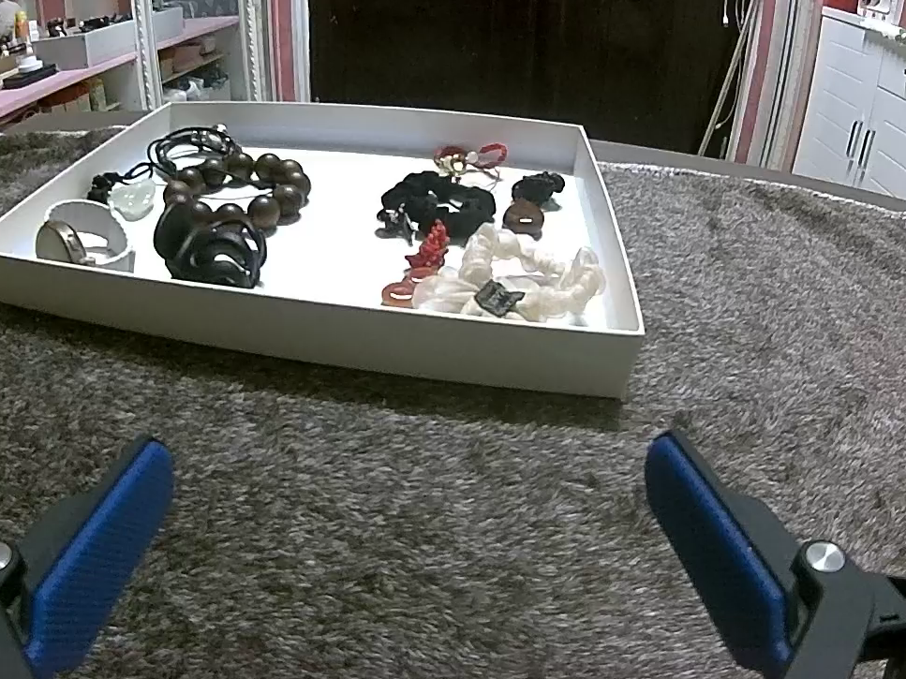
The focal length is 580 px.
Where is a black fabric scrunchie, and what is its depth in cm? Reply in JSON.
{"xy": [427, 199], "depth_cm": 32.7}
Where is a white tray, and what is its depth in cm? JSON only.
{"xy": [334, 241], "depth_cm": 31.8}
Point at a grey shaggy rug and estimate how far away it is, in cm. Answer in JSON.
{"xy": [411, 626], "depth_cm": 14.0}
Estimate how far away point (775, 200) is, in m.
0.383
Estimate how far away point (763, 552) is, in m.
0.062
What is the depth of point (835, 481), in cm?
17.0
